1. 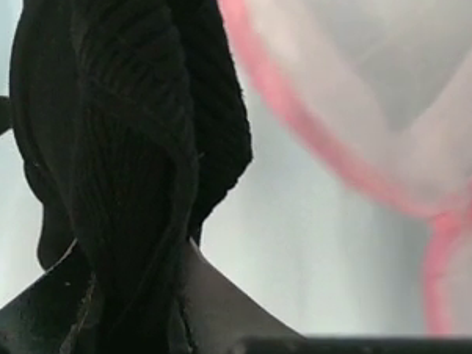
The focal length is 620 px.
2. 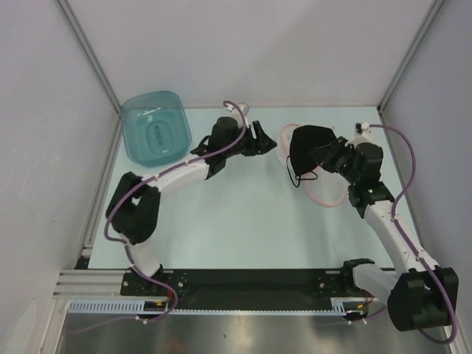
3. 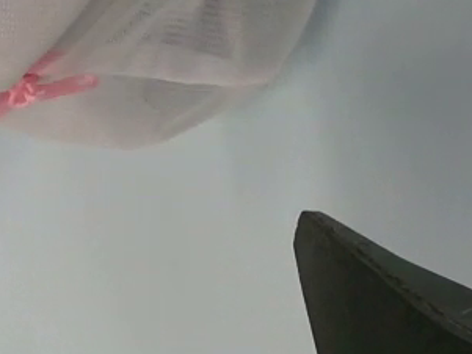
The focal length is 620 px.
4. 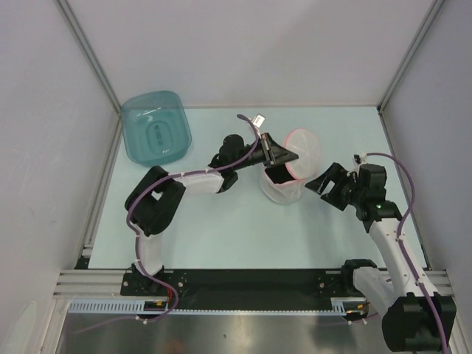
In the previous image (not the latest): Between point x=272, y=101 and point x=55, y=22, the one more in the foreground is point x=55, y=22.
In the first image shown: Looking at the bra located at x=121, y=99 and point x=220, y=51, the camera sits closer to the bra located at x=121, y=99.
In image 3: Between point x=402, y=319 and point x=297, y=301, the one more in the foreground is point x=402, y=319.
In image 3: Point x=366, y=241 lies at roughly 12.3cm from the camera.
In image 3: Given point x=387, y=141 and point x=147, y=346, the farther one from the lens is point x=147, y=346.
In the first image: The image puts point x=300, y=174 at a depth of 39.2cm.
